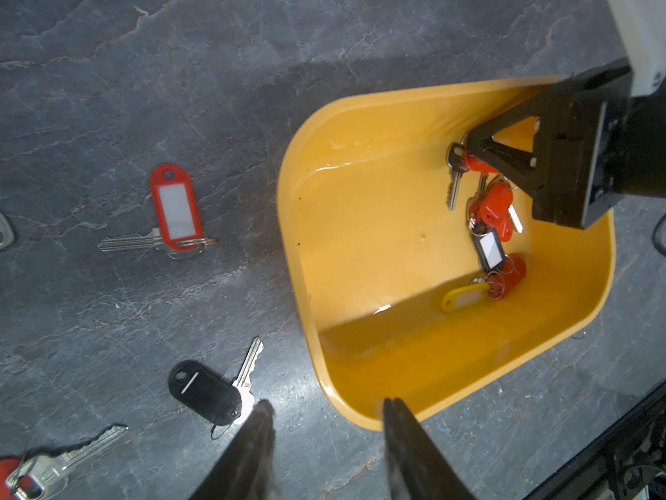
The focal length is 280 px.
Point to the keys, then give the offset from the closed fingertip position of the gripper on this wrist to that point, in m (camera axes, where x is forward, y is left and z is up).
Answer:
(491,212), offset (0.145, -0.136, 0.081)

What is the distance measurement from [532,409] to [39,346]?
0.397 metres

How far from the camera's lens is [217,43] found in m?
0.174

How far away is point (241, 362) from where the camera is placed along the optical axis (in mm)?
183

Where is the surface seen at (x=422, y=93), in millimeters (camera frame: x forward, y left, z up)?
(148, -47, 77)

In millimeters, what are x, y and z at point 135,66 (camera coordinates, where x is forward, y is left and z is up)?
(159, 114, 99)

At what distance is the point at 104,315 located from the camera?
0.156 metres

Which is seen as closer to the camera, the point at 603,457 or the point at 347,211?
the point at 347,211

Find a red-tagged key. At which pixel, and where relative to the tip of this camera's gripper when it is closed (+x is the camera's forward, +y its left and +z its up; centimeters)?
(456,172), offset (14.2, -10.5, 11.2)

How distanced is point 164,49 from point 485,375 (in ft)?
0.867

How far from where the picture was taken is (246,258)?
0.599ft

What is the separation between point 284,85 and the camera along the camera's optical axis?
19.0 cm

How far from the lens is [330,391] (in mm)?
136

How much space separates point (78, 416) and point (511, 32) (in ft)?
1.405

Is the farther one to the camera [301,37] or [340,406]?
[301,37]

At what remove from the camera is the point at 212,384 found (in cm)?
17.3

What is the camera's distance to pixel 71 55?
149mm

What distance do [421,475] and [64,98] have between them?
0.731 feet

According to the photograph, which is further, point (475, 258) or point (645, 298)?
point (645, 298)
